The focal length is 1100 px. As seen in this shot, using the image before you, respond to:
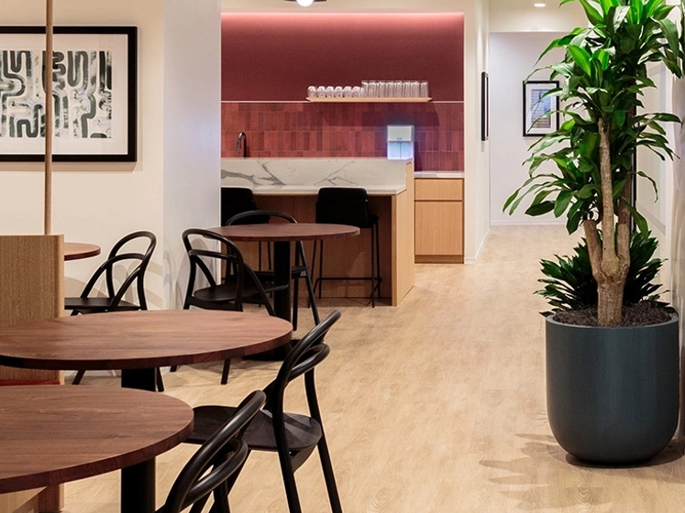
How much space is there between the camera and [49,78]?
4.44m

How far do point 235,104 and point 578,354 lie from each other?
29.7 feet

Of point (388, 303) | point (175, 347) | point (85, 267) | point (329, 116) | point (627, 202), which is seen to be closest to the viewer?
point (175, 347)

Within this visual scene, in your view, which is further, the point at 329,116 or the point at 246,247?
the point at 329,116

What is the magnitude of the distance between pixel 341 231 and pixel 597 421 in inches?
117

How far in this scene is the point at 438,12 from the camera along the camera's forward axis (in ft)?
38.0

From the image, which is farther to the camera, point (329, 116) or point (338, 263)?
point (329, 116)

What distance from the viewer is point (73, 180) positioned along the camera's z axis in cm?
684

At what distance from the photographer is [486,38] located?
534 inches

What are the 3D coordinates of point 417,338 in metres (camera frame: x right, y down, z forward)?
(0.52, 0.55, 7.58)

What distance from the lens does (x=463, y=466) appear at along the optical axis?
472 cm

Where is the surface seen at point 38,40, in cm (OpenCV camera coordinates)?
(-173, -127, 671)

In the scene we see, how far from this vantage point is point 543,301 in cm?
889

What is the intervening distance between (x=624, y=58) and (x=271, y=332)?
1.99m

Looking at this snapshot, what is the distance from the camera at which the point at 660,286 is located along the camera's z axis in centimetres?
500

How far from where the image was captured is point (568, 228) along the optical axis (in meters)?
4.56

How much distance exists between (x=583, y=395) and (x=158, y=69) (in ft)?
11.1

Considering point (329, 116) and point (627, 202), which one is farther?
point (329, 116)

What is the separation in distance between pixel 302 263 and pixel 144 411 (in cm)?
494

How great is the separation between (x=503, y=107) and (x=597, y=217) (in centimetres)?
1042

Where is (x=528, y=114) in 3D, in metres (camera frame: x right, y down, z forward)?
(2.61, -1.98, 15.28)

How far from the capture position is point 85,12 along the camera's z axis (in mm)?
6682

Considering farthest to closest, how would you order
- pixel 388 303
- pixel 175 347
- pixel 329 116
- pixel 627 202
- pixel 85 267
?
1. pixel 329 116
2. pixel 388 303
3. pixel 85 267
4. pixel 627 202
5. pixel 175 347
